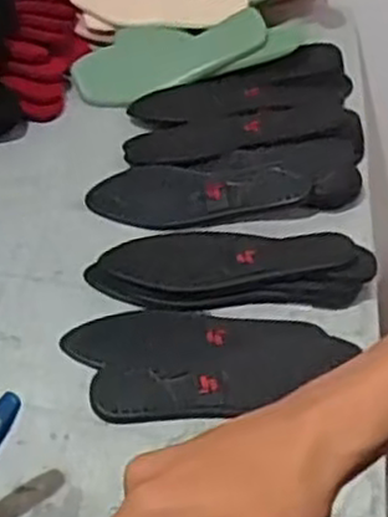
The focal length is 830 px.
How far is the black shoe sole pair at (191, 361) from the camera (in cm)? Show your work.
Endpoints: (76, 361), (356, 345)
Physical span ≈ 25.5 cm
Span in pixels = √((356 − 76)² + (361 − 345)²) = 280 px
Depth = focal length × physical span ÷ span in pixels = 830 × 25.5 ÷ 280 = 75.6 cm
